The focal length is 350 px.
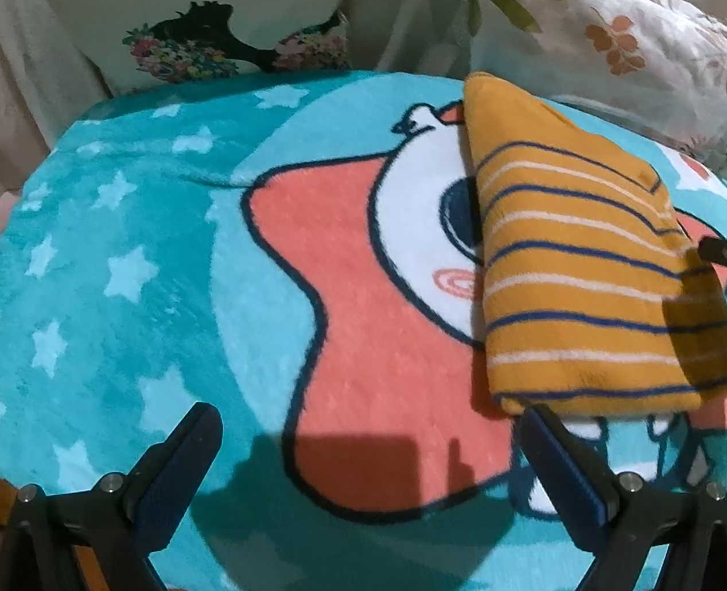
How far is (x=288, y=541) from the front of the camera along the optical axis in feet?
0.53

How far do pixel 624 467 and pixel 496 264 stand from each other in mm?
173

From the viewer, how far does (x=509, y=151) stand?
0.21m

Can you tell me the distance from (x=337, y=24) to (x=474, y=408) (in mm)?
404

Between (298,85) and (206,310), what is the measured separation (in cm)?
27.7

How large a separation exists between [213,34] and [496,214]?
33.4 cm

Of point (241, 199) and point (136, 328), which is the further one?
point (241, 199)

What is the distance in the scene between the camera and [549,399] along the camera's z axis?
158 millimetres

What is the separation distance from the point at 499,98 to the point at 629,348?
0.747 ft

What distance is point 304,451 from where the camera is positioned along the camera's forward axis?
18.8 cm

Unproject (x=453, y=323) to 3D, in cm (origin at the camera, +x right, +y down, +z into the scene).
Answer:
(5.8, 1.8, 22.2)

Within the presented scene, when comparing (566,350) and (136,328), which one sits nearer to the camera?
(566,350)

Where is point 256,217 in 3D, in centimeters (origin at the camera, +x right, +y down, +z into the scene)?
(-8.4, -6.1, 26.3)

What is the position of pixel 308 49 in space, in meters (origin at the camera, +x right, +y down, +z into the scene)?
(-0.063, -0.280, 0.327)

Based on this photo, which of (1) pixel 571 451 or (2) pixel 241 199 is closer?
(1) pixel 571 451

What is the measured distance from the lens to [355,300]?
23.0cm

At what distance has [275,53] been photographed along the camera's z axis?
320mm

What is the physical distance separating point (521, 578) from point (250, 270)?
0.28m

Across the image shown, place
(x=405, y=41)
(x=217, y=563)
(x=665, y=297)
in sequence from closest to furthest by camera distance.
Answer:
(x=217, y=563) → (x=665, y=297) → (x=405, y=41)

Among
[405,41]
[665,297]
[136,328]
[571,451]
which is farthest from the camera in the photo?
[405,41]

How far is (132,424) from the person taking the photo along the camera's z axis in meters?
0.19

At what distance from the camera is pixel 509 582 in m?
0.15

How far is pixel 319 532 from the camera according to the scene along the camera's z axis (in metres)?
0.17
